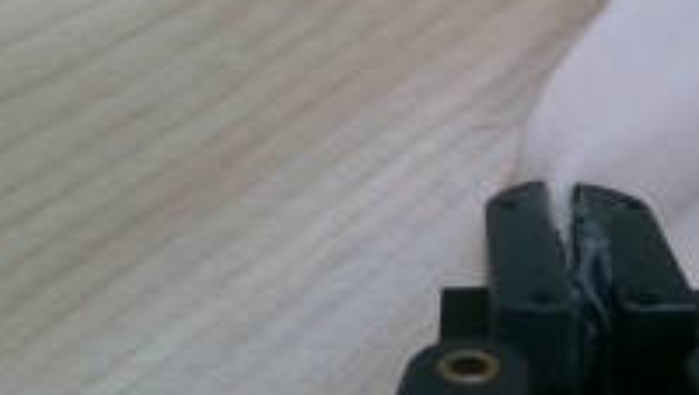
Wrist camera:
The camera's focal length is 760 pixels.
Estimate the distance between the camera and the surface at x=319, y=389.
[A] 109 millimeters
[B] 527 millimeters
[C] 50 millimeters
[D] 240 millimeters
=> A
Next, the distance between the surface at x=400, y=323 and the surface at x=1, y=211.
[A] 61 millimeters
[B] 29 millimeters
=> A
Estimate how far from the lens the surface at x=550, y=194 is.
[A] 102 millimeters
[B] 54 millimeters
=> A
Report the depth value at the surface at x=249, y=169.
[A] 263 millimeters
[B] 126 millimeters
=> B
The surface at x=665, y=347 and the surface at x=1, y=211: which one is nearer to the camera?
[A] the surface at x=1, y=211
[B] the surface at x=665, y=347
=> B
